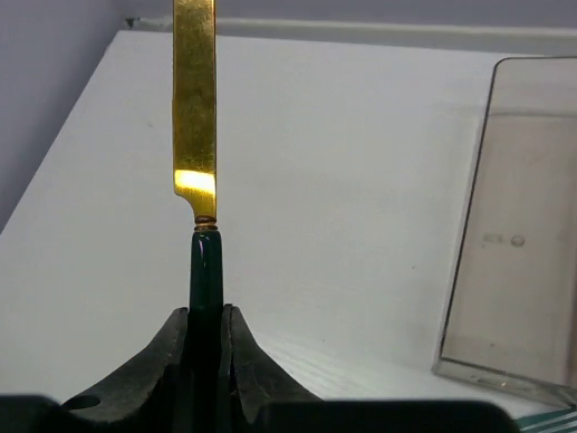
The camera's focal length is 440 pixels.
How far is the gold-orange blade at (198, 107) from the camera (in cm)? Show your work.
Real size ≈ 1.4 cm
Edges: (172, 107), (214, 107)
Size in the image = 214 - 172 = 42 px
Depth = focal length * real size / size in the image = 440 * 1.4 / 42 = 14.7 cm
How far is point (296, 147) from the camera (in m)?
0.414
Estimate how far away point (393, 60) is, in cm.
41.4
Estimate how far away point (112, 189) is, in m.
0.476
